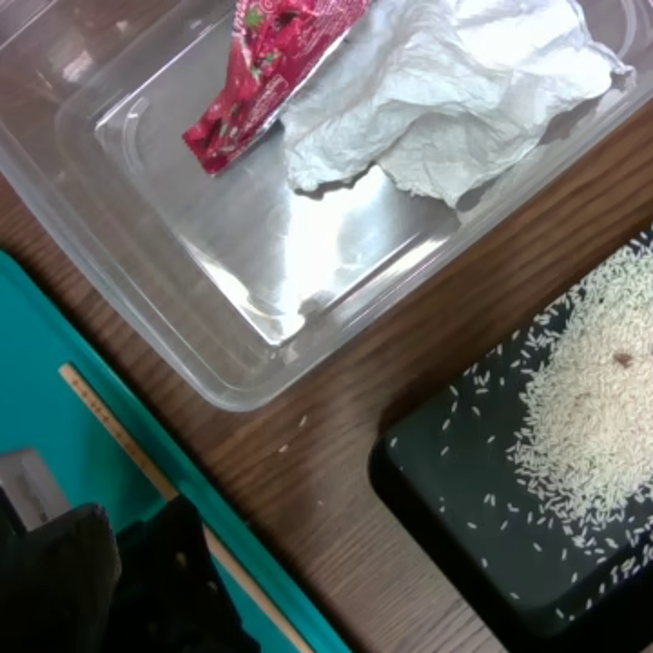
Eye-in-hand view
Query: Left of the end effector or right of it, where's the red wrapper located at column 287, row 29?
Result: left
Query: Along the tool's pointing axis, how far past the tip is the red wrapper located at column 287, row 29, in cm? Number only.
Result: 24.6
